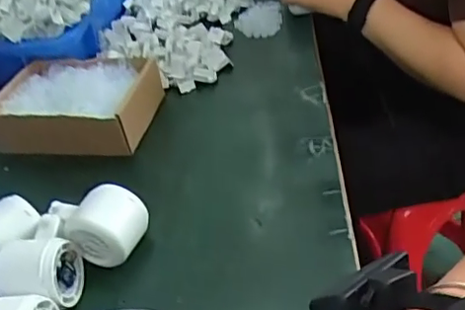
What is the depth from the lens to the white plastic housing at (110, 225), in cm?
48.8
